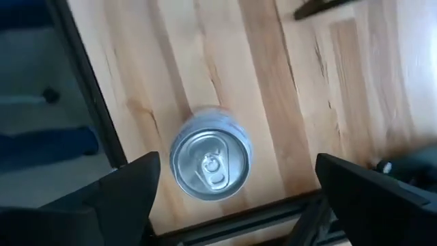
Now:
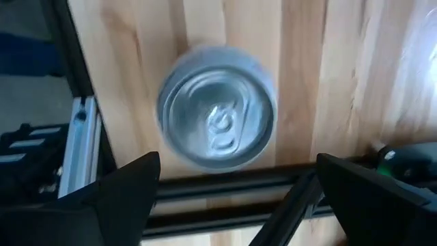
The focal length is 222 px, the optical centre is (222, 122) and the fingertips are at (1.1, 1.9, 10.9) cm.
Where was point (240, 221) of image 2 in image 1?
out of view
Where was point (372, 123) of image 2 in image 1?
[362, 140]
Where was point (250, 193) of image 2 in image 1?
[269, 227]
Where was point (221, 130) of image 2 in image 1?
[213, 170]
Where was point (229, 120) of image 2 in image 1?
[218, 162]
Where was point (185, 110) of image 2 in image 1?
[187, 161]
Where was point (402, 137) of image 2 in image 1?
[396, 148]
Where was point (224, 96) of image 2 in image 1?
[210, 148]
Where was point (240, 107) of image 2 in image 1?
[223, 152]
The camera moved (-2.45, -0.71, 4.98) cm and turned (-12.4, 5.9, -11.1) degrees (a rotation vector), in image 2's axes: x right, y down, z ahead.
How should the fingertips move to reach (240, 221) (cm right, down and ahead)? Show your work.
Match in image 1: out of view, so can't triangulate
Depth: about 27.1 cm
Right of the camera: about 2.1 cm
Down from the camera: about 12.2 cm
From the fingertips = (right, down, depth) - fingertips = (2.1, 12.2, 27.1) - (1.1, 1.9, 10.9) = (1.0, 10.3, 16.2) cm
Is that point where the fingertips would close? no
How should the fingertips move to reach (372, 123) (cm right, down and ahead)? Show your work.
Match in image 1: (362, 140)
Lens distortion: small
With the camera's turn undone = (362, 140) rotated by (12.4, -5.9, 11.1) degrees = (330, 115)
Disparity in x = 330 - 372 = -42 px
Pixels from centre = 330 - 222 = 108 px
Depth = (focal length * move right - pixels from centre * move ahead) / disparity = (222 * (-2.45) - 108 * 4.98) / (-42) = (-543.9 - 537.84) / (-42) = -1081.74 / (-42) = 25.8 cm
Right of the camera: about 17.7 cm
Down from the camera: about 0.1 cm
From the fingertips = (right, down, depth) - fingertips = (17.7, 0.1, 25.8) - (1.1, 1.9, 10.9) = (16.6, -1.8, 14.9) cm
Is that point where the fingertips would close? no
